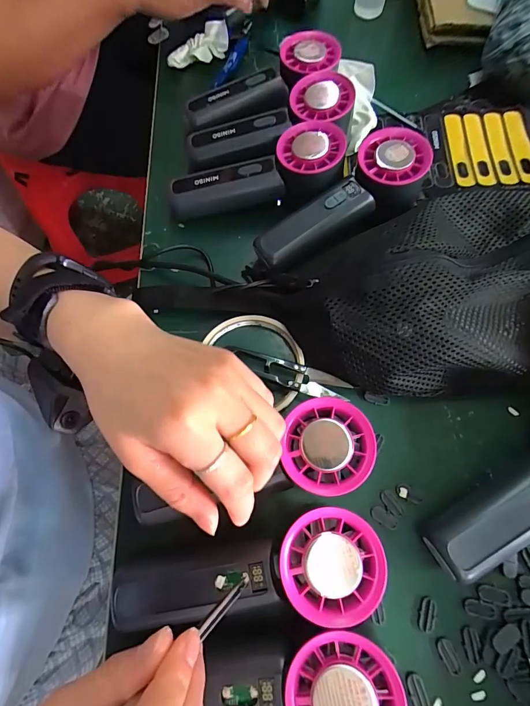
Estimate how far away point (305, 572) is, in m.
0.19
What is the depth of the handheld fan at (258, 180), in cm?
31.8
